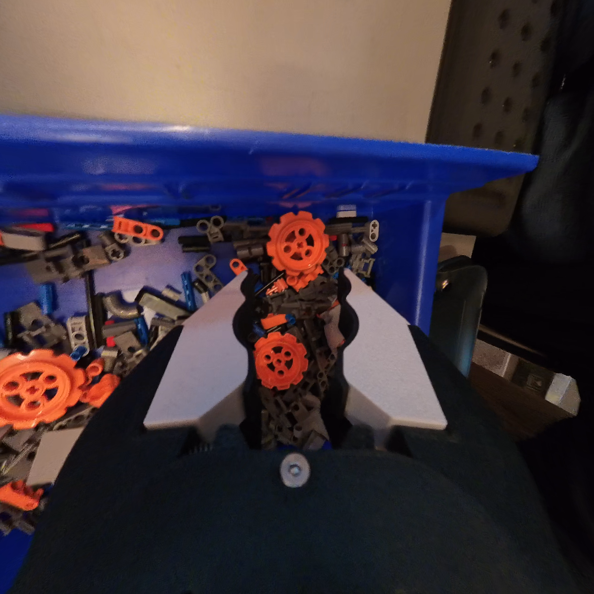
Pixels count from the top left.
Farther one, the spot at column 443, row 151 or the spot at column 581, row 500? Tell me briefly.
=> The spot at column 581, row 500.
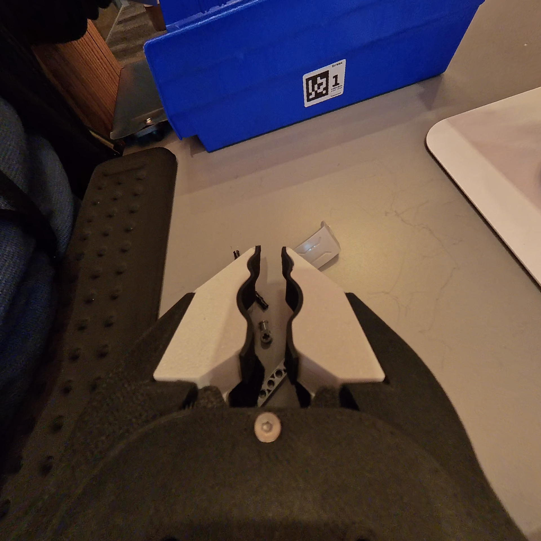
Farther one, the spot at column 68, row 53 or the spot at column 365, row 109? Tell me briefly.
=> The spot at column 68, row 53.
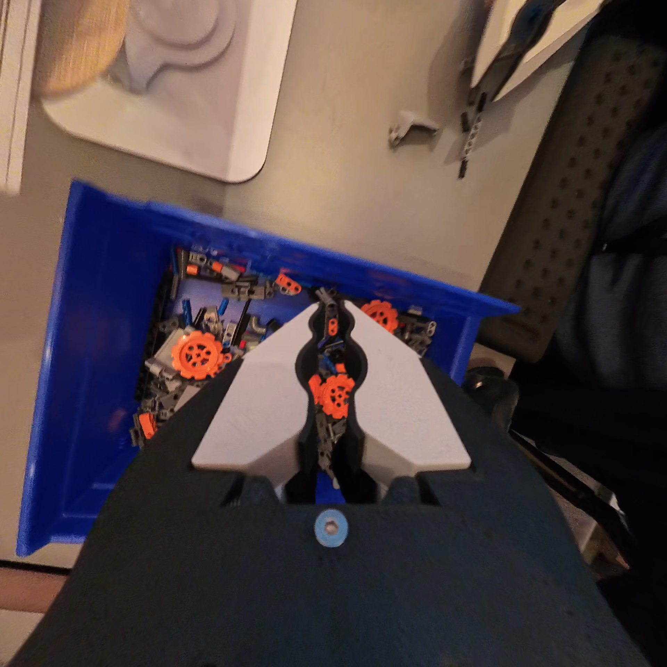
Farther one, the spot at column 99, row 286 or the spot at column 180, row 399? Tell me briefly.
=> The spot at column 180, row 399.
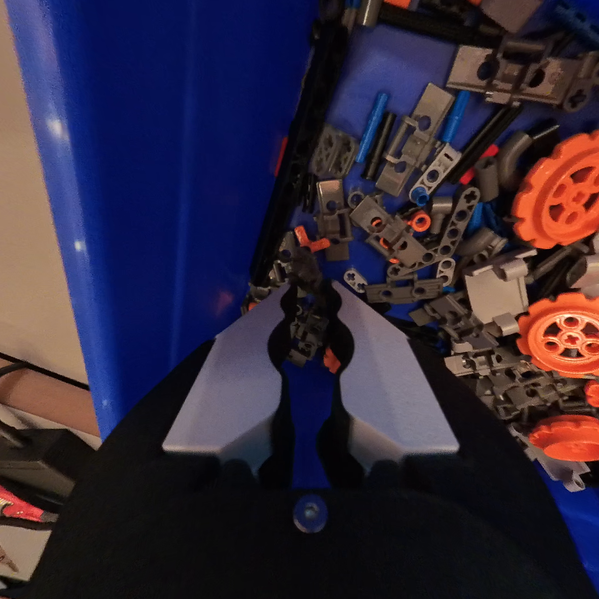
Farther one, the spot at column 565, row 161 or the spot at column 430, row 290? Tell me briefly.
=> The spot at column 430, row 290.
